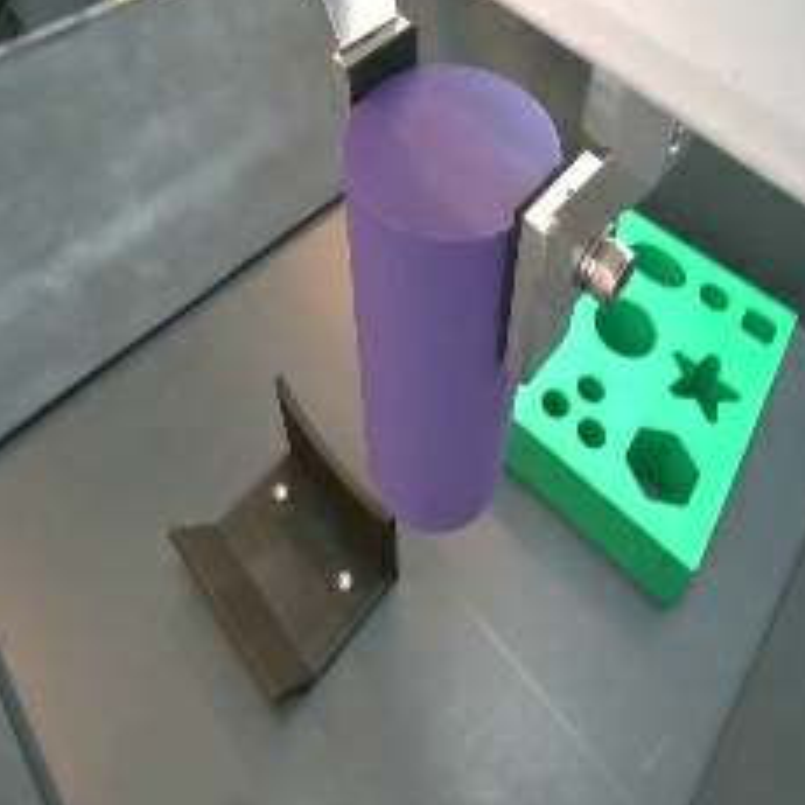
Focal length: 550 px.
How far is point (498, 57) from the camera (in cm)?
66.4
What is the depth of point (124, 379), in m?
0.480
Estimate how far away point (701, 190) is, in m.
0.549
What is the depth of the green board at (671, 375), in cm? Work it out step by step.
Real span ≈ 23.3 cm
Edges: (581, 525), (733, 273)
Span in pixels = √((733 − 581)² + (525 − 273)²) = 294 px
Distance from the camera = focal length × real span / span in pixels = 550 × 23.3 / 294 = 43.6 cm
